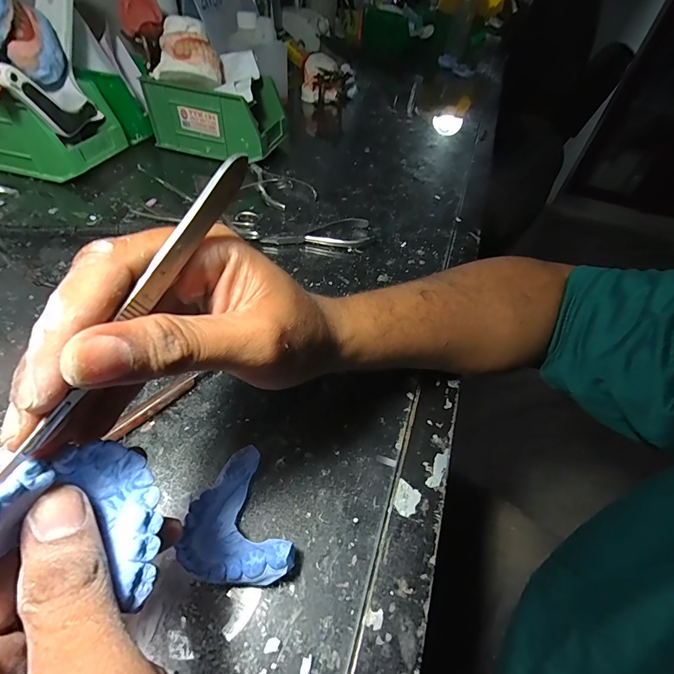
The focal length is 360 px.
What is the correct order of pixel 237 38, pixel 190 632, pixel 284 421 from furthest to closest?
pixel 237 38 > pixel 284 421 > pixel 190 632

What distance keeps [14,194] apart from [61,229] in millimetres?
119

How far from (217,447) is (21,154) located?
1.507ft

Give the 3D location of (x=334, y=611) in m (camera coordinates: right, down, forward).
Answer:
(-0.001, 0.145, 0.190)

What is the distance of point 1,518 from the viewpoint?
10.4cm

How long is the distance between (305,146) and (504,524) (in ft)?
2.485

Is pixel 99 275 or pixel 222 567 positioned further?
pixel 222 567

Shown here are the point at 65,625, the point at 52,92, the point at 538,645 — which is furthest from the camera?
the point at 52,92

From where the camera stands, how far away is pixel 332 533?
213mm

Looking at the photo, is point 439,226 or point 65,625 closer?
point 65,625

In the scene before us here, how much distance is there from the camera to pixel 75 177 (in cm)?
44.9

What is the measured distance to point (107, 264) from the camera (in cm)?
11.2

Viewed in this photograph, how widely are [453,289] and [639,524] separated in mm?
196

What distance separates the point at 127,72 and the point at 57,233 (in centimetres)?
32.2

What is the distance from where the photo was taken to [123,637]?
9.8 centimetres

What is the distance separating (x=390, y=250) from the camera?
1.330ft

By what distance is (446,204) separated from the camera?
483 millimetres

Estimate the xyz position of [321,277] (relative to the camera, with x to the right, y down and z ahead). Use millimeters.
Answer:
(-16, -60, 365)

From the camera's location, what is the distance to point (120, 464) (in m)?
0.136

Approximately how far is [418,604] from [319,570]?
0.056 metres

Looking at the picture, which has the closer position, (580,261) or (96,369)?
(96,369)

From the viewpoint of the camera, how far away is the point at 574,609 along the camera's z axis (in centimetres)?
26.2

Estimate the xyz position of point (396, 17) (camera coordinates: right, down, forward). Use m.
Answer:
(0.178, -0.947, 1.070)
